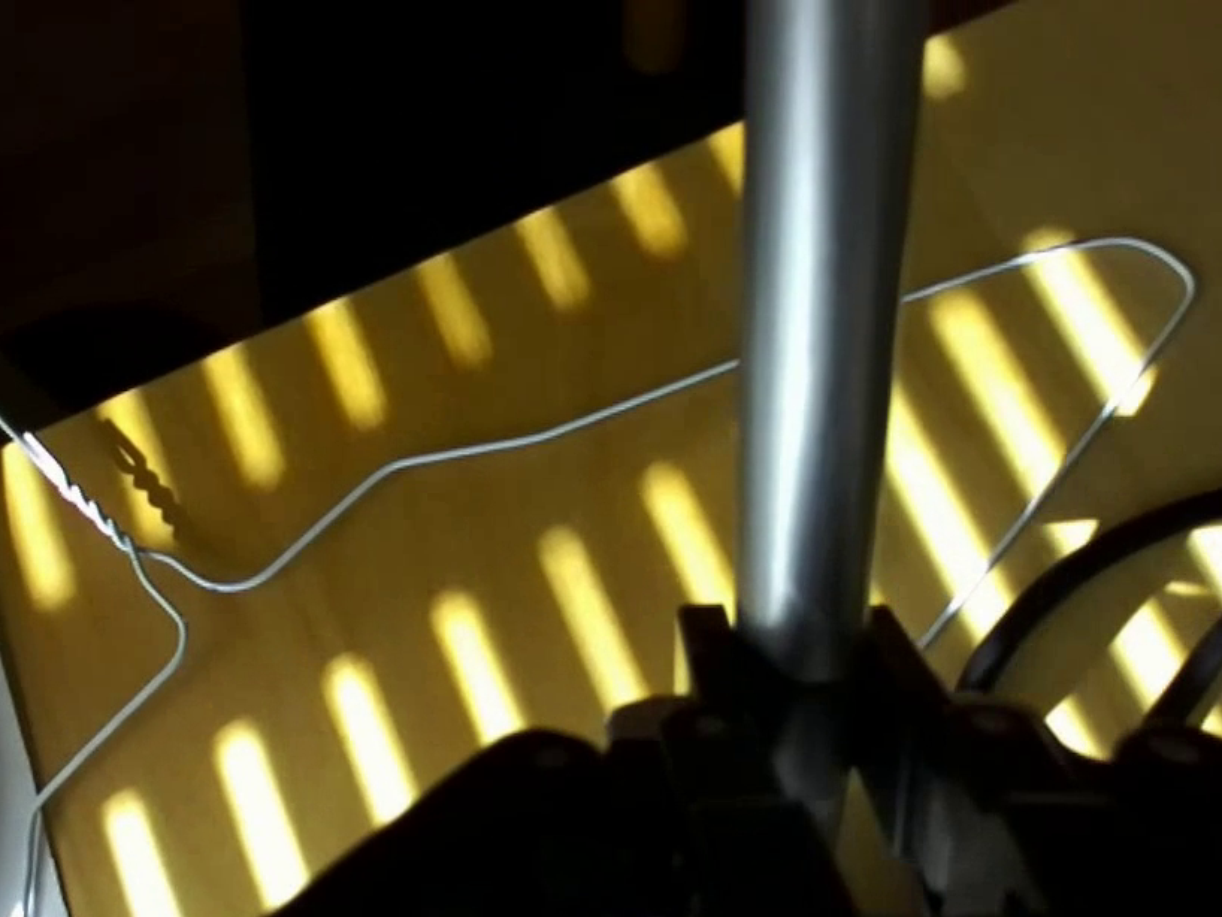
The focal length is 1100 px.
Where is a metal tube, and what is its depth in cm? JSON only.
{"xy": [831, 47], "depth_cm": 11.4}
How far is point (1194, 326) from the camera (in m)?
0.27
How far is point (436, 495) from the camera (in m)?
0.26
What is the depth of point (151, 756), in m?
0.25
